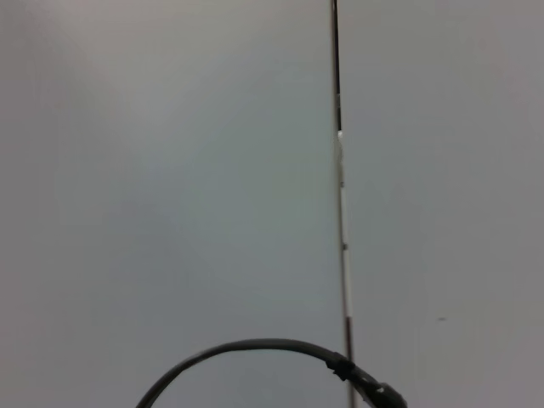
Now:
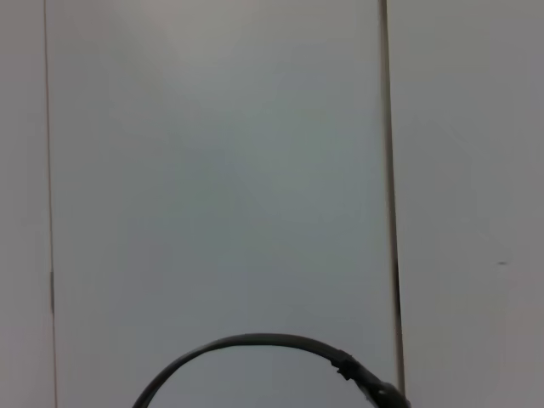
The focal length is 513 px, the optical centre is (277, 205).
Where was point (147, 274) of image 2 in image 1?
[83, 335]
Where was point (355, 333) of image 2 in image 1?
[312, 391]
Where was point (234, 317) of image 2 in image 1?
[182, 379]
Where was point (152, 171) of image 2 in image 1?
[100, 225]
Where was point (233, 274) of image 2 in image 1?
[184, 334]
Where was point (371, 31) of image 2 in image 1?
[332, 112]
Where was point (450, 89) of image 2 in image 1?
[401, 167]
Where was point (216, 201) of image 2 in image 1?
[171, 257]
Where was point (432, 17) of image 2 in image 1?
[386, 106]
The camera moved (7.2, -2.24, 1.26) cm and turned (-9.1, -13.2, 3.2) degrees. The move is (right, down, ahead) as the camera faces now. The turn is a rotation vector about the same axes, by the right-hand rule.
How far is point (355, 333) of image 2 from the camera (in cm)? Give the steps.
Match in image 1: (312, 391)
Lens distortion: small
Corrected for the turn = (312, 391) rotated by (9.1, 13.2, -3.2) degrees = (439, 303)
Disparity in x = 439 - 355 = 84 px
Pixels from centre = 439 - 277 = 162 px
Depth = (focal length * move right - pixels from centre * move ahead) / disparity = (513 * 7.2 - 162 * 1.26) / 84 = (3693.6 - 204.12) / 84 = 3489.48 / 84 = 41.5 cm
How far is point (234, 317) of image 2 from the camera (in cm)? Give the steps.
Match in image 1: (182, 379)
Lens distortion: small
Corrected for the turn = (182, 379) rotated by (9.1, 13.2, -3.2) degrees = (310, 292)
Disparity in x = 310 - 234 = 76 px
Pixels from centre = 310 - 277 = 33 px
Depth = (focal length * move right - pixels from centre * move ahead) / disparity = (513 * 7.2 - 33 * 1.26) / 76 = (3693.6 - 41.58) / 76 = 3652.02 / 76 = 48.1 cm
